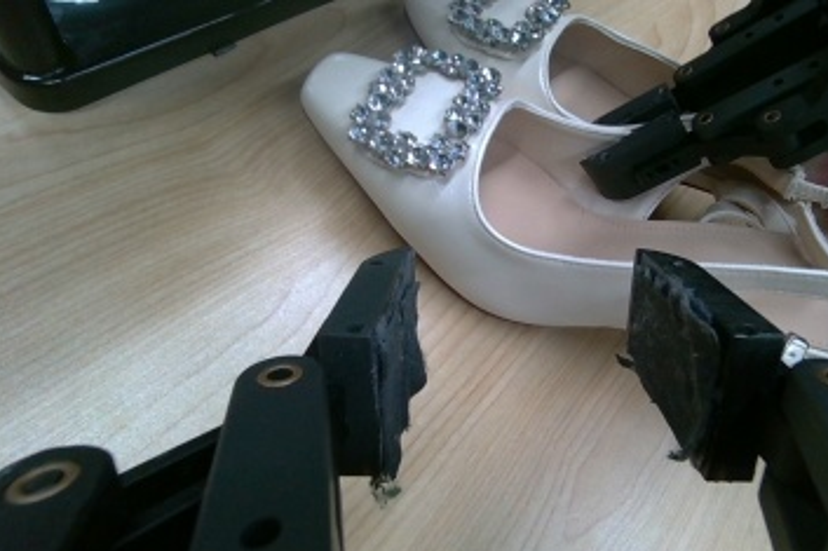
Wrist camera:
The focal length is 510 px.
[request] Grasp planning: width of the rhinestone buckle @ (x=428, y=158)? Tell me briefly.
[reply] To grasp the rhinestone buckle @ (x=428, y=158), the gripper must open about 3.9 centimeters.
